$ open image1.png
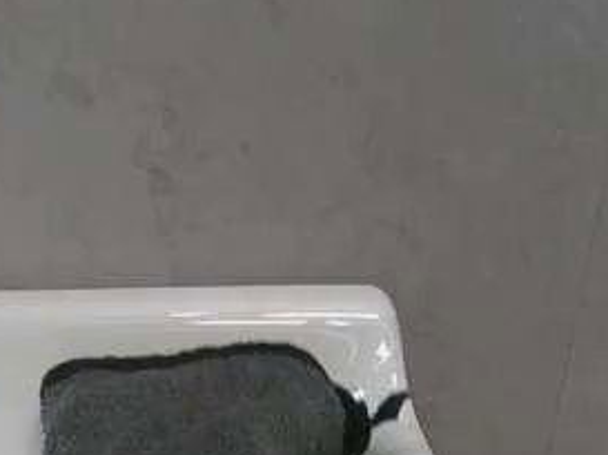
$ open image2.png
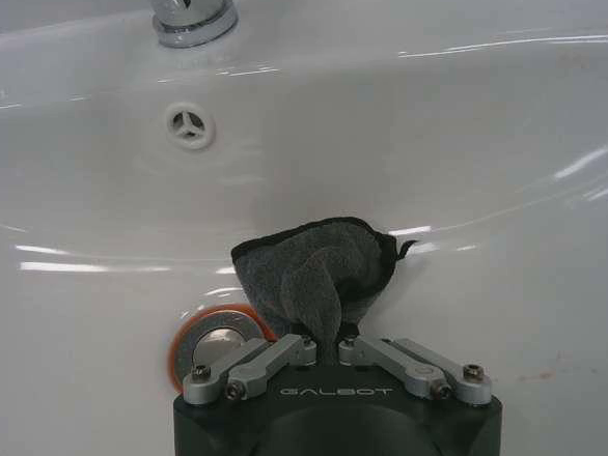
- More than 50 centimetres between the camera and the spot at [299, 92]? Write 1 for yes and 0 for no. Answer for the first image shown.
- 0
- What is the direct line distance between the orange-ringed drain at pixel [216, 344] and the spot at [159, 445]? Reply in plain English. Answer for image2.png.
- The orange-ringed drain at pixel [216, 344] and the spot at [159, 445] are 6.1 centimetres apart.
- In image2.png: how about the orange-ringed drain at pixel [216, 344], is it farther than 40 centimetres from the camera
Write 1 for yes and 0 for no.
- 0
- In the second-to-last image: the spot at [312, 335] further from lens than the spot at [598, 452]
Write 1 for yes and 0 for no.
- 0
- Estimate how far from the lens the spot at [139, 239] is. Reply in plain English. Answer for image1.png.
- As far as I can tell, the spot at [139, 239] is 29.5 centimetres from the camera.
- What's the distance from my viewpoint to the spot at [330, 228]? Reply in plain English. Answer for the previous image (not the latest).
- The distance from the camera to the spot at [330, 228] is 31.0 centimetres.
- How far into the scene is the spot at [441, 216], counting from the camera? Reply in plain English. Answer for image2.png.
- The camera depth at the spot at [441, 216] is 22.4 centimetres.
